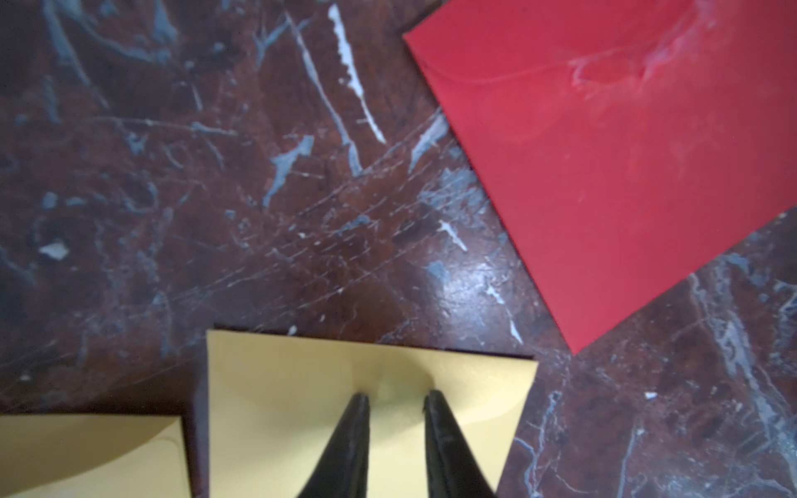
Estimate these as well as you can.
Q1. Tell me if the tool tip is pointed at the red envelope at <621, 109> with no more than 1.9 inches of miss.
A1. nope

Q2. On which side, left or right, of the fingers is the yellow envelope at <283, 382>?
A2. left

Q3. Estimate the distance between the camera and the yellow envelope at <283, 382>. Answer in inches.
A3. 3.6

Q4. Using the camera on my hand, how far up or down is the yellow envelope at <283, 382> from where I point (inches)? Use signs: + is down.
A4. -0.4

Q5. Please report the distance between the lens and the red envelope at <621, 109>. Answer in inches.
A5. 3.0

